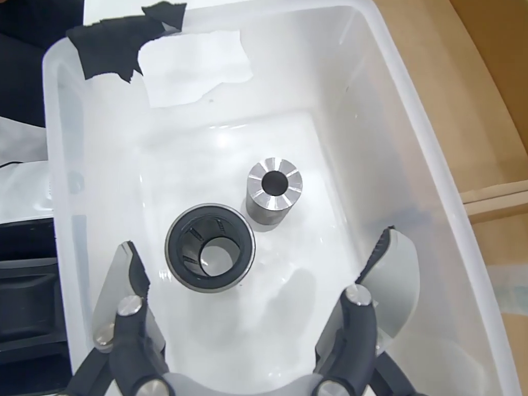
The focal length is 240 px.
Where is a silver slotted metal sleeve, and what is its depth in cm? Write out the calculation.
Position in the image: (275, 189)
Endpoints: (246, 190), (301, 192)
Span in pixels = sqrt((301 - 246)**2 + (192 - 190)**2) = 55 px
True span ~ 3.7 cm
Distance from the camera = focal length * true span / span in pixels = 240 * 3.7 / 55 = 16.1 cm
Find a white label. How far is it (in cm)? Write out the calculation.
Position in the image: (195, 64)
Endpoints: (143, 79), (244, 51)
Span in pixels = sqrt((244 - 143)**2 + (79 - 51)**2) = 105 px
True span ~ 6.9 cm
Distance from the camera = focal length * true span / span in pixels = 240 * 6.9 / 105 = 15.8 cm
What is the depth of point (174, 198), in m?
0.213
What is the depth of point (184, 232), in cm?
14.3
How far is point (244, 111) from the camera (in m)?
0.216
